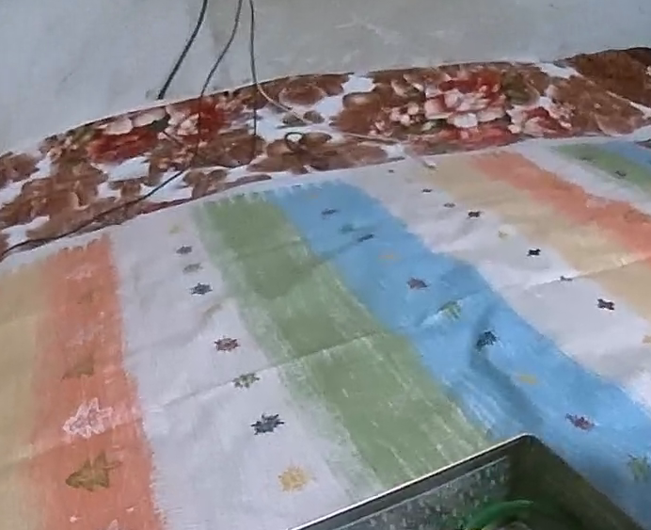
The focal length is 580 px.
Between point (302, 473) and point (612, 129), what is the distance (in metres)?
1.053

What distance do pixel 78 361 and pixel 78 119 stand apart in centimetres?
79.7

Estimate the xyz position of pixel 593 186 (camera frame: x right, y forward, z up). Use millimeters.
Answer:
(392, 799, 131)

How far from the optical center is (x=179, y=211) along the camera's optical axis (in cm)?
81.3

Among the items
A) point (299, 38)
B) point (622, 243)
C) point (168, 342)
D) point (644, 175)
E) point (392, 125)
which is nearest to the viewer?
point (168, 342)

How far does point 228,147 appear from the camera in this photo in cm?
103.0

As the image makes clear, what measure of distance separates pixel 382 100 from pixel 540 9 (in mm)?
553

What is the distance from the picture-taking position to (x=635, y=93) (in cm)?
117.8

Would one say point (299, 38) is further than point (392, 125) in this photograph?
Yes

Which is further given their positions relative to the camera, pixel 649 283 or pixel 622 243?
pixel 622 243

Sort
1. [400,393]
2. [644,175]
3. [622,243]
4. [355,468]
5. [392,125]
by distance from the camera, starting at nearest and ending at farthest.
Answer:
1. [355,468]
2. [400,393]
3. [622,243]
4. [644,175]
5. [392,125]

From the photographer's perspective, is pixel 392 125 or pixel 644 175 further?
pixel 392 125

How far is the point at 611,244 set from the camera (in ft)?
2.033

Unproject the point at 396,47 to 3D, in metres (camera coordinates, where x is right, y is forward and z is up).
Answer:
(0.144, 1.256, 0.503)

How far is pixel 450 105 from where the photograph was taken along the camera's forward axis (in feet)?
3.663

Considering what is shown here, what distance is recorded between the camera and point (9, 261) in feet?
2.456

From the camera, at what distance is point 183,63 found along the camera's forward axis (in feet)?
3.760

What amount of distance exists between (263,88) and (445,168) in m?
0.469

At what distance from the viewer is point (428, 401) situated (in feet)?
1.340

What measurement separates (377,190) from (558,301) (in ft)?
1.174

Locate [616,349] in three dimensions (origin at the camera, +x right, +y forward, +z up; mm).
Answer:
(243, 437, -65)

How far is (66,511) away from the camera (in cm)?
33.9

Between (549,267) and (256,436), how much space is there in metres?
0.356
